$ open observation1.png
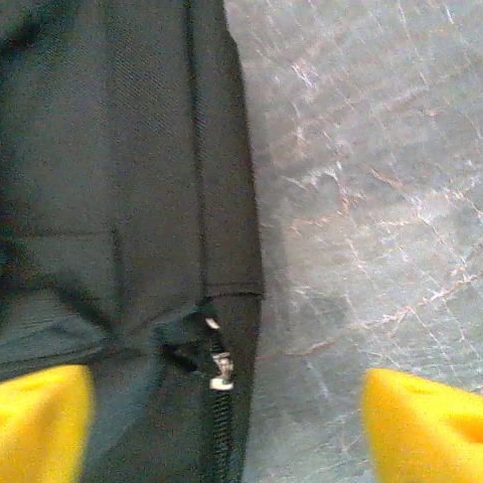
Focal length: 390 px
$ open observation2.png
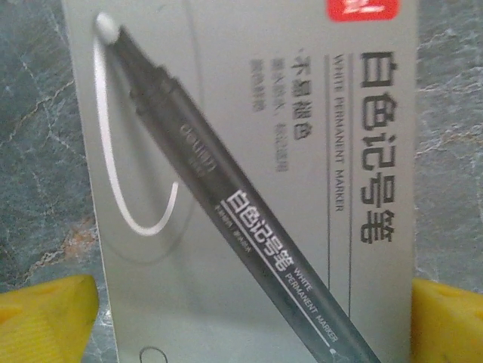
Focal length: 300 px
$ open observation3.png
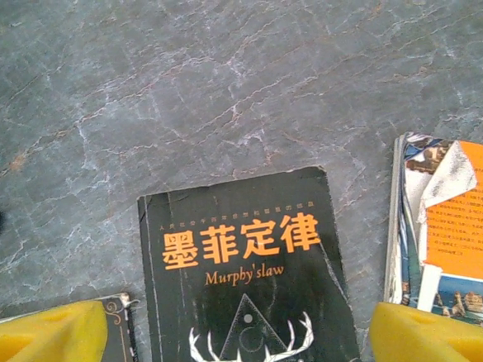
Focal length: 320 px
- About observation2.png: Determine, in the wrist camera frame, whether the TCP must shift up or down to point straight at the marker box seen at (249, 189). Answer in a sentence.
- In the camera picture, the vertical way to aim at the marker box seen at (249, 189) is up.
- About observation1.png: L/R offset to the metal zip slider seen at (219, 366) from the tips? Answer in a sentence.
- To line the gripper up with the metal zip slider seen at (219, 366), it needs to move 2 mm left.
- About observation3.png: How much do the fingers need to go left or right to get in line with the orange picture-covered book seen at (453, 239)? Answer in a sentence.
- The sideways correction needed to align the end effector with the orange picture-covered book seen at (453, 239) is 158 mm right.
